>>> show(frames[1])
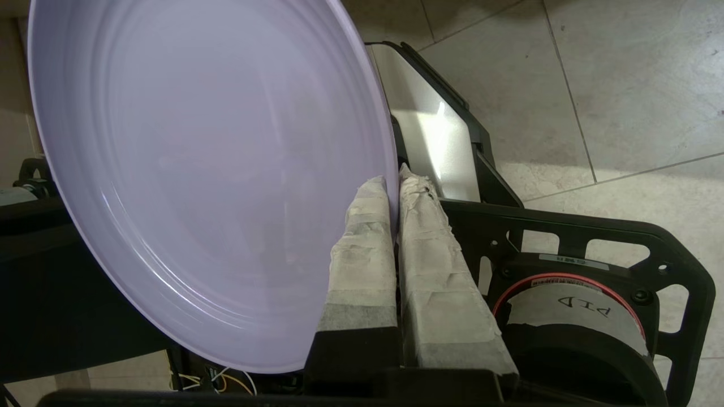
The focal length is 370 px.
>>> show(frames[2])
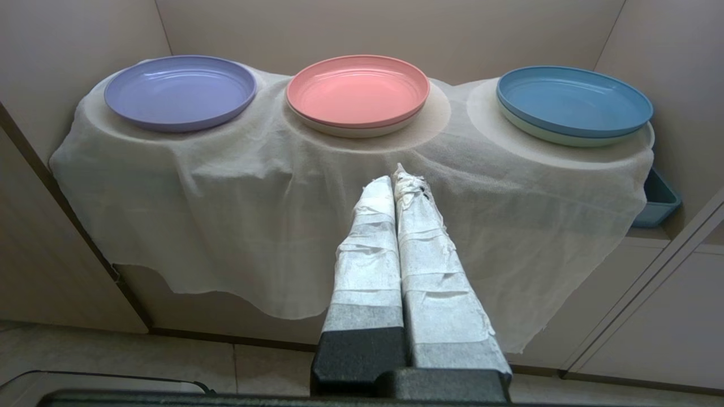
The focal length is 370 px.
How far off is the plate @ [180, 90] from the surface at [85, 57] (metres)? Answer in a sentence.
In the real scene, the surface at [85, 57] and the plate @ [180, 90] are separated by 0.130 meters, point to point.
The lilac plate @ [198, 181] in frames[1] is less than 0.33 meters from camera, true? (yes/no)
yes
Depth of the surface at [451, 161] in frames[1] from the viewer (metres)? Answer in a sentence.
The distance between the lens and the surface at [451, 161] in frames[1] is 0.481 meters.
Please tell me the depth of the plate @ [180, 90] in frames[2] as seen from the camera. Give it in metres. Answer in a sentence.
The distance between the camera and the plate @ [180, 90] in frames[2] comes out to 0.539 meters.
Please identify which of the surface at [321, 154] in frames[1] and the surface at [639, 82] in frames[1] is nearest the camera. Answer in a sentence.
Of the surface at [321, 154] in frames[1] and the surface at [639, 82] in frames[1], nearest the camera position is the surface at [321, 154] in frames[1].
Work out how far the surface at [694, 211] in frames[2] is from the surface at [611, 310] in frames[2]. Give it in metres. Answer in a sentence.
In the real scene, the surface at [694, 211] in frames[2] and the surface at [611, 310] in frames[2] are separated by 0.218 meters, point to point.
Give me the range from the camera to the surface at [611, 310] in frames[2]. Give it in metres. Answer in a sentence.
The camera is separated from the surface at [611, 310] in frames[2] by 0.595 meters.
